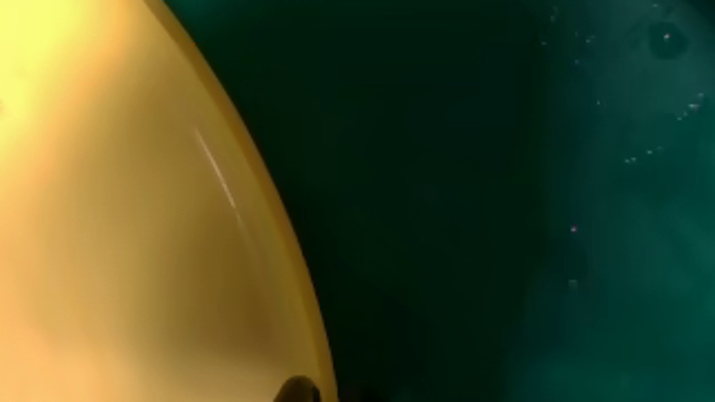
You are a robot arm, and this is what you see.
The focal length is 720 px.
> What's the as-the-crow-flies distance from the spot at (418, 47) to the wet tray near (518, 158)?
19 millimeters.
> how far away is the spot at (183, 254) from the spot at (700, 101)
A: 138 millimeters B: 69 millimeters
B
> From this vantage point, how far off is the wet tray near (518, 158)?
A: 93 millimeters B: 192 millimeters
A
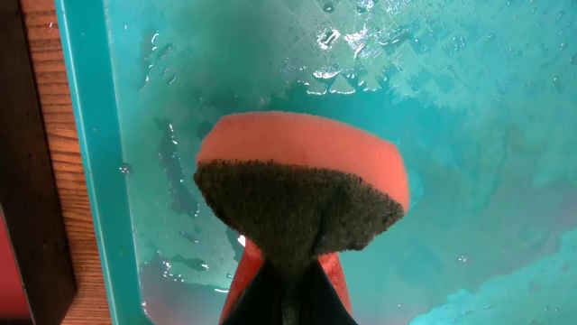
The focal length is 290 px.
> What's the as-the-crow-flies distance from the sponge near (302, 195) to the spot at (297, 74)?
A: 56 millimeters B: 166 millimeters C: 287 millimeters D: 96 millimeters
D
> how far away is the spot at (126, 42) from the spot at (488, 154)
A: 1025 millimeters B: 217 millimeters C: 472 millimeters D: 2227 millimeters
B
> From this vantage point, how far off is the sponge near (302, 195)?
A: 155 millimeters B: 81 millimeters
B
